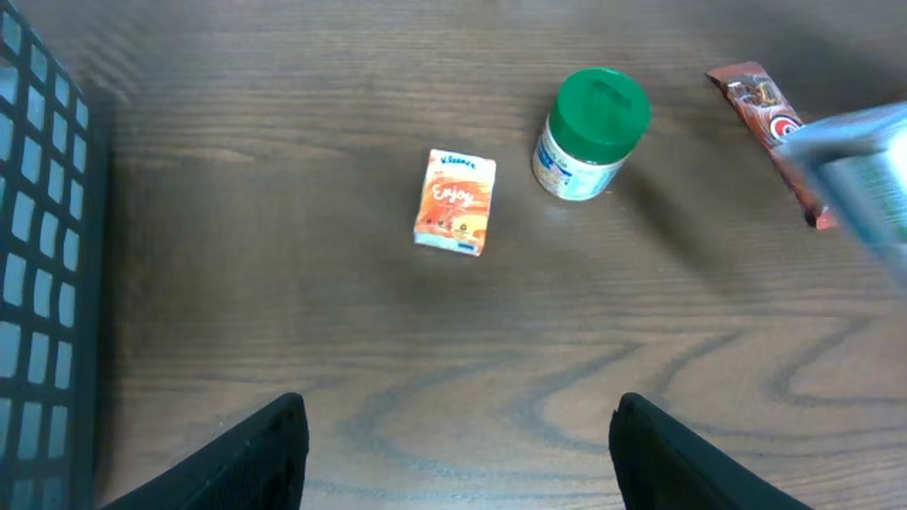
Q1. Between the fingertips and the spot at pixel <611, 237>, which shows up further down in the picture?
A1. In the picture, the fingertips appear further down.

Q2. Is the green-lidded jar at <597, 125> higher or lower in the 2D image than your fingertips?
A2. In the 2D image, the green-lidded jar at <597, 125> appears higher than the fingertips.

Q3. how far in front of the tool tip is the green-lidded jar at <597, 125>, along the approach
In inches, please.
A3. 9.7 in along the approach axis.

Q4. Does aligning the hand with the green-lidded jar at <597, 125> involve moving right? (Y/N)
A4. Y

